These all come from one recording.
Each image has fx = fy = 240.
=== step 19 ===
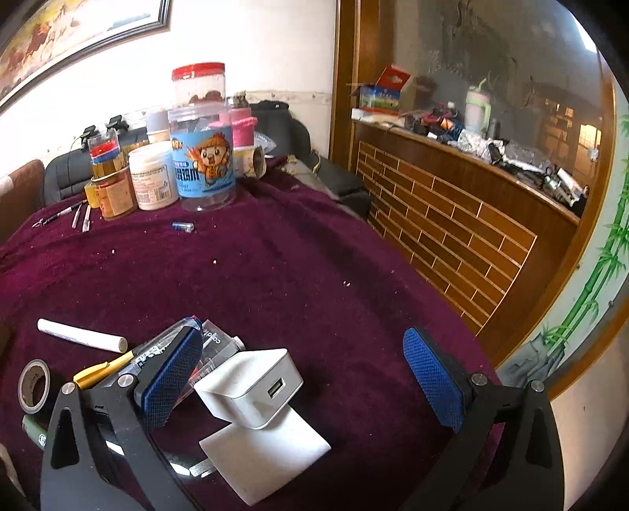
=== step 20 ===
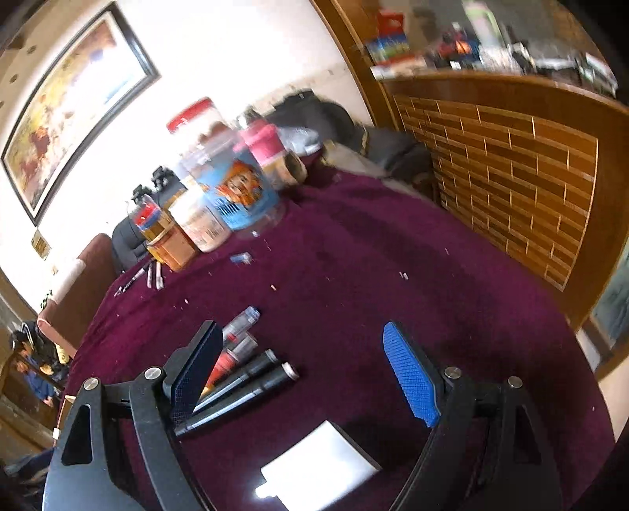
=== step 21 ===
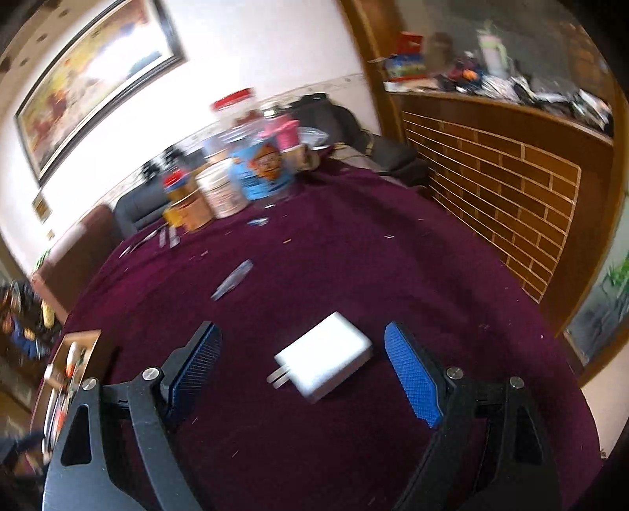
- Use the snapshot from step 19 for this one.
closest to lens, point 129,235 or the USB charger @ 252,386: The USB charger @ 252,386
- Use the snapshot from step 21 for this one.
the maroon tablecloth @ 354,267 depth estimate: 26.0 centimetres
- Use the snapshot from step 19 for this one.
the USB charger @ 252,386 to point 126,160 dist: 41.8 centimetres
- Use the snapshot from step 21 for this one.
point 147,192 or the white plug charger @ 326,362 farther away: Point 147,192
